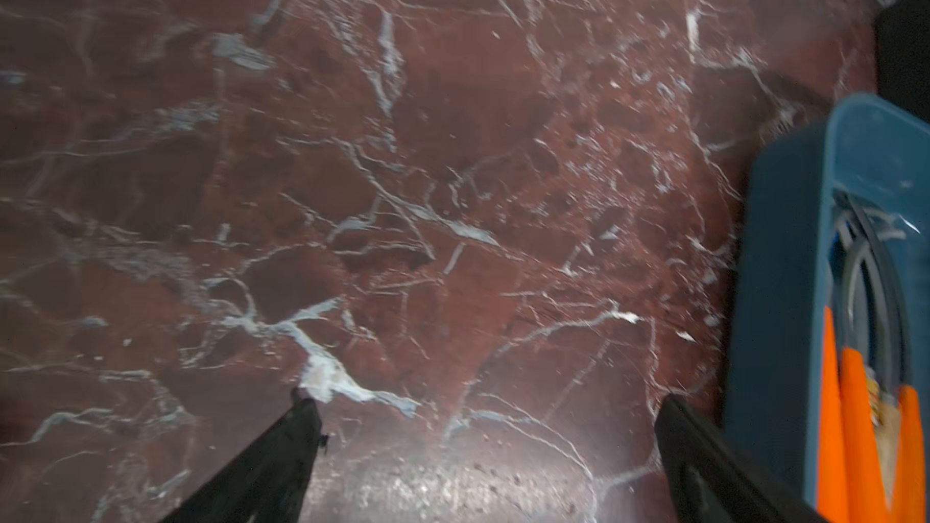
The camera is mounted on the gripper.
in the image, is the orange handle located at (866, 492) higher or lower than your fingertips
The orange handle located at (866, 492) is lower in the image.
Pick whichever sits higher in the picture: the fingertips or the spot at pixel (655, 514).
The fingertips are higher in the picture.
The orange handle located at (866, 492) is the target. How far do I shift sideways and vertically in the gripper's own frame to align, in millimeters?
Go 247 millimeters right and 164 millimeters down.
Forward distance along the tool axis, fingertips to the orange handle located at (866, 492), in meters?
Roughly 0.06 meters ahead of the tips.
